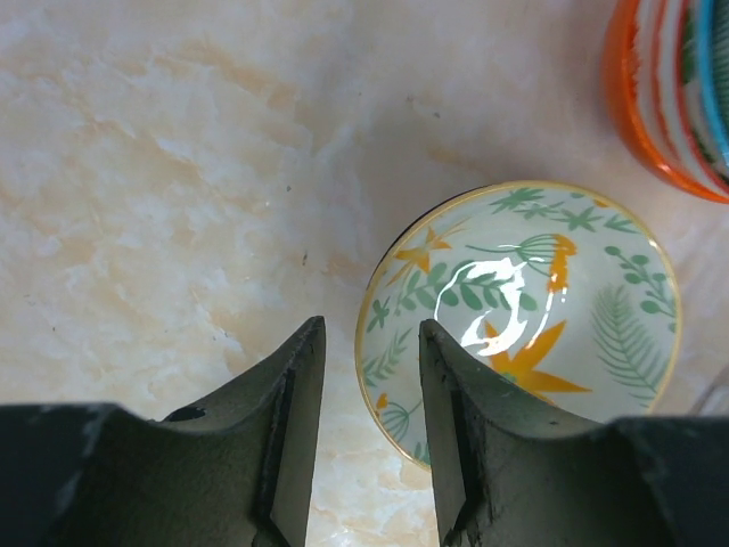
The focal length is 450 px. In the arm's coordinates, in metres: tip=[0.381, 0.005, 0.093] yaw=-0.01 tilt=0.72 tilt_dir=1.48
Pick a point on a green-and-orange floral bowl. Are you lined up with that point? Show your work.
Green-and-orange floral bowl: at (540, 274)
Where the gripper would land if lowered straight down: (371, 323)
Error right in the picture ≈ 0.075 m
Error up in the picture ≈ 0.011 m
Picture right, in the arm's axes = (cos(yaw), sin(yaw)) = (cos(-0.01), sin(-0.01)) = (1.000, -0.010)
Picture up, in the arm's axes = (-sin(yaw), cos(yaw)) = (0.010, 1.000)
Move = error right × picture right + error up × picture up = 0.075 × (1.000, -0.010) + 0.011 × (0.010, 1.000) = (0.075, 0.010) m
Goal = tip + move = (0.381, 0.005) + (0.075, 0.010) = (0.456, 0.015) m
Length of the move = √(0.075² + 0.010²) = 0.076 m
Lined up (within 0.02 m)? 0.076 ≥ 0.02, so no
